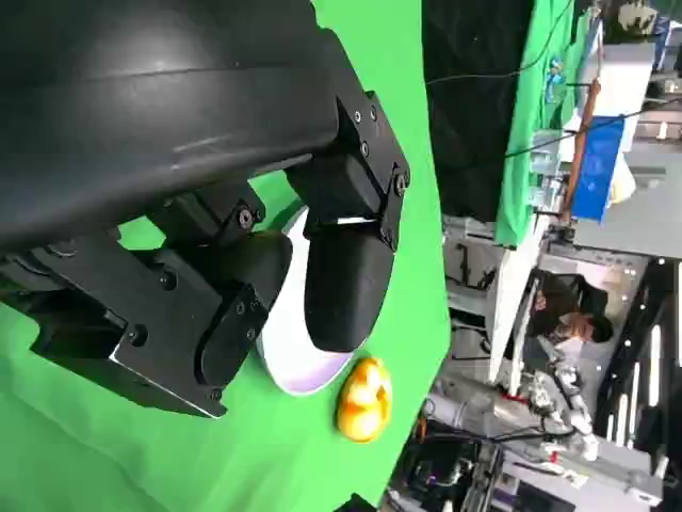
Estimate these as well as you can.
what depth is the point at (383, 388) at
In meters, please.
0.56

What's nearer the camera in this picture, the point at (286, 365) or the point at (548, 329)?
point at (286, 365)

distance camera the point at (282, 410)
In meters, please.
0.41

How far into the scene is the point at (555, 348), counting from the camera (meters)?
2.45

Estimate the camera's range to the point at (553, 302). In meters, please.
2.72

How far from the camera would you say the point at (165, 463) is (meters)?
0.29

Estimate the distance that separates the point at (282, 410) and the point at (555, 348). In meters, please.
2.45

